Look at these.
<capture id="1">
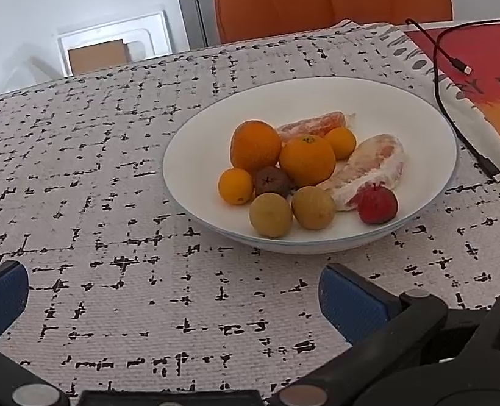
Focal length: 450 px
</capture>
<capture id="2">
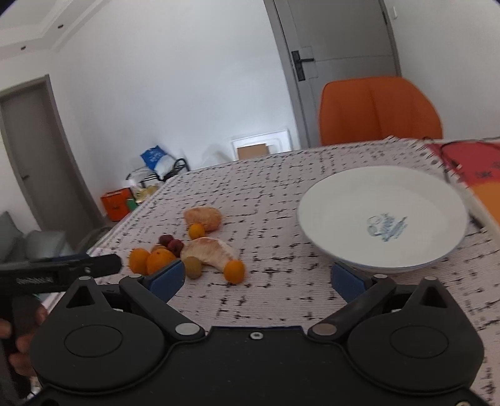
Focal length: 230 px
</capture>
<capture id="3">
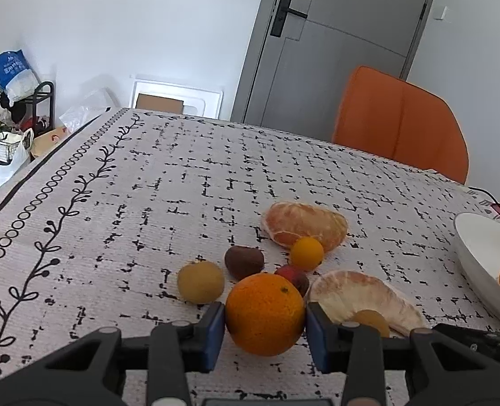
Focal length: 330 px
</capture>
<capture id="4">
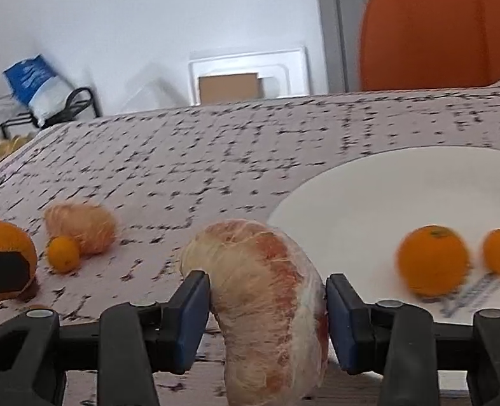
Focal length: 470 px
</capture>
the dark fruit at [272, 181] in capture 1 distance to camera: 301 mm
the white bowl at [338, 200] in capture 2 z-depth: 301 mm
